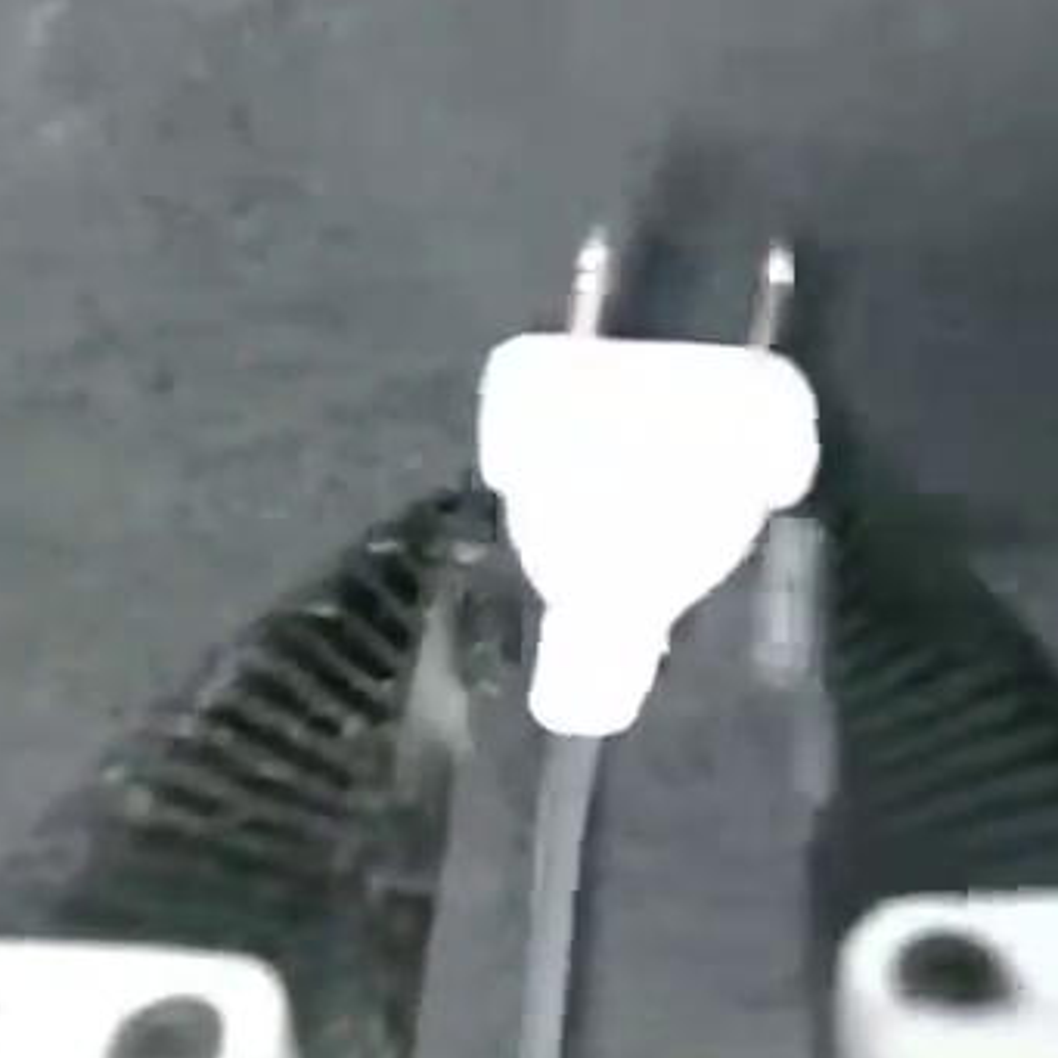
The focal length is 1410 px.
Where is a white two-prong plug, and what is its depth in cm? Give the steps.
Position in the image: (640, 460)
Edges: (488, 484), (811, 484)
Size in the image = 811 − 488 = 323 px
True size ≈ 2.5 cm
Distance = focal length × true size / size in the image = 1410 × 2.5 / 323 = 10.9 cm
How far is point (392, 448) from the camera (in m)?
0.11
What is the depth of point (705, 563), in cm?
10.9
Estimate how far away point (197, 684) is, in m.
0.10
